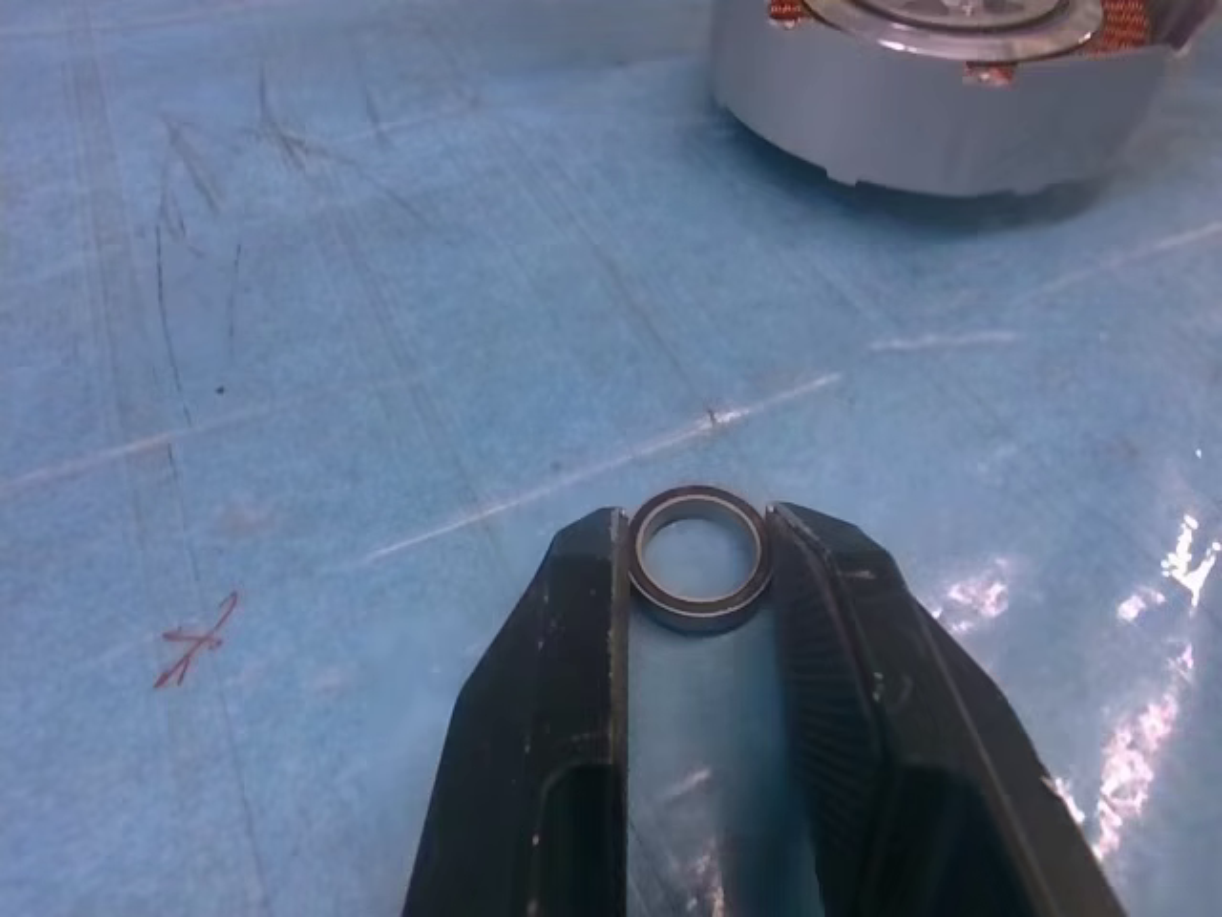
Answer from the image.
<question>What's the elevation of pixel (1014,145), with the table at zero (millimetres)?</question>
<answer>19</answer>
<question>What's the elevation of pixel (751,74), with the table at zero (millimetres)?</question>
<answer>21</answer>
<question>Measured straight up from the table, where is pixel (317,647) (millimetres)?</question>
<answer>0</answer>
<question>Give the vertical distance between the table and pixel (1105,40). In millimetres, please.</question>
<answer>31</answer>
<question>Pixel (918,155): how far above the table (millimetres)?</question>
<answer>16</answer>
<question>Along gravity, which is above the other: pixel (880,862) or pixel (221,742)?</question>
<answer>pixel (880,862)</answer>
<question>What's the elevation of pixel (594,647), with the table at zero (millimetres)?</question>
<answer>27</answer>
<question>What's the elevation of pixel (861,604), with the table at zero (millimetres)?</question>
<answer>26</answer>
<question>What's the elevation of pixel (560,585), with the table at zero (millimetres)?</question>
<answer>21</answer>
